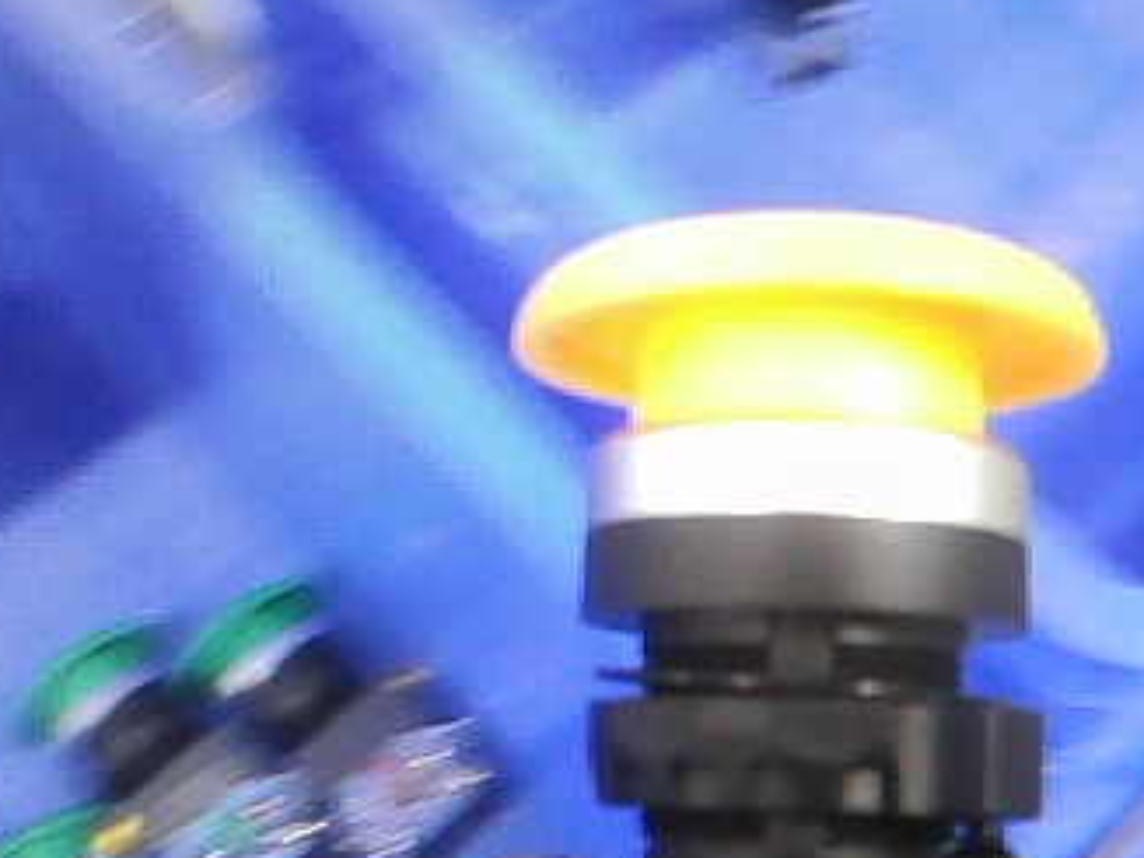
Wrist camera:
In reality, the orange-yellow round-topped button is 1cm wide.
The object referred to as the orange-yellow round-topped button is roughly 3cm long.
